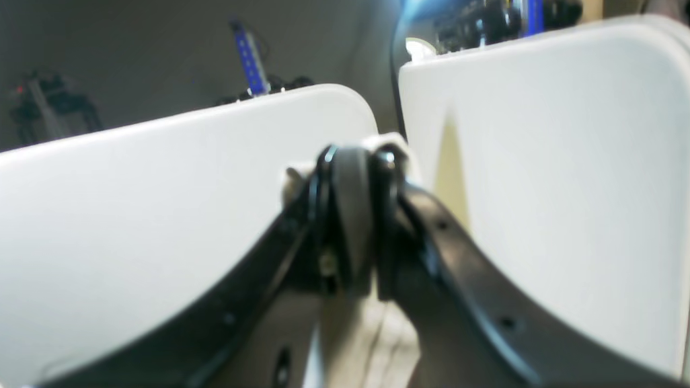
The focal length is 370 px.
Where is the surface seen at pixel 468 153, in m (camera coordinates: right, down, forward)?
(0.194, -0.063, 0.567)

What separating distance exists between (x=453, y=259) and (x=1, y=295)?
2.529 ft

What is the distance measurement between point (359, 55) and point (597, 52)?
2478mm

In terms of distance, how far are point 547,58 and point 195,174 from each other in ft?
1.522

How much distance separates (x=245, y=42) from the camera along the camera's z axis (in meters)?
1.407

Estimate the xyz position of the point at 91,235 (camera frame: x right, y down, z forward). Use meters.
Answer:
(-0.373, 0.061, 0.564)

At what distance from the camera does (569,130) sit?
0.325 m

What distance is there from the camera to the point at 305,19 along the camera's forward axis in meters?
2.488

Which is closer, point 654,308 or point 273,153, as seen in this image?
point 654,308

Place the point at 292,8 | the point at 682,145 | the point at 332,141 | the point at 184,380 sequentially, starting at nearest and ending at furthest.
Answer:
the point at 184,380 → the point at 682,145 → the point at 332,141 → the point at 292,8

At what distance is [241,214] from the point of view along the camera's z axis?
0.561 m

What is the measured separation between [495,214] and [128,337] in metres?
0.618

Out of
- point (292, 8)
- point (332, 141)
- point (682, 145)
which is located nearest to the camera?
point (682, 145)

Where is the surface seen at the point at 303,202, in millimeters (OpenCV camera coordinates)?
(-10, 2, 95)

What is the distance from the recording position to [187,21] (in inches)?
93.94

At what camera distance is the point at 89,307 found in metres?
0.603

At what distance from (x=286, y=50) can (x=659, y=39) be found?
2515 millimetres

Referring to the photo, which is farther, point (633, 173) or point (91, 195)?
point (91, 195)

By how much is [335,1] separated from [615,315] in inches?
102.08

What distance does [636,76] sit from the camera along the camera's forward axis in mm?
247

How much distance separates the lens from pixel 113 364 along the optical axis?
0.051 metres

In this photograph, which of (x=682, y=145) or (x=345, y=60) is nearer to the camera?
(x=682, y=145)

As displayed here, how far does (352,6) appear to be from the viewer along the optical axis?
8.234 feet
